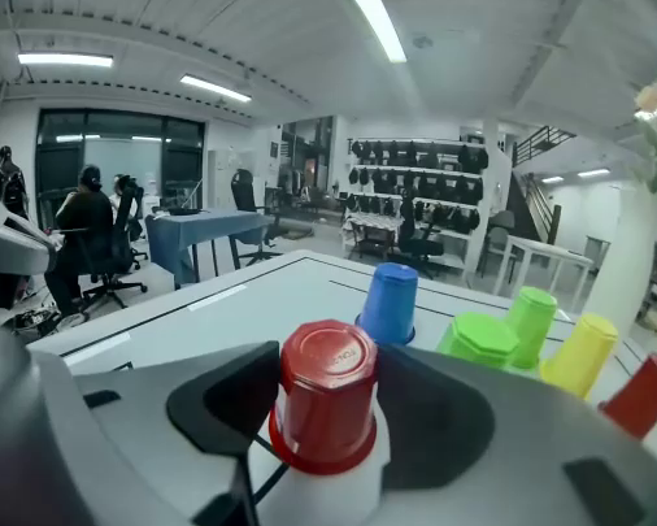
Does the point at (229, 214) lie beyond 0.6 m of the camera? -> yes
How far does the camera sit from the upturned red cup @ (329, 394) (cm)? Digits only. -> 7.9
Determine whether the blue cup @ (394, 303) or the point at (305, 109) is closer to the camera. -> blue cup @ (394, 303)
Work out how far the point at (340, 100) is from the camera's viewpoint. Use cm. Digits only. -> 324.1
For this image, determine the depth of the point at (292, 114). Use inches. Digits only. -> 151.2
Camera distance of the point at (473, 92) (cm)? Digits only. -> 204.9
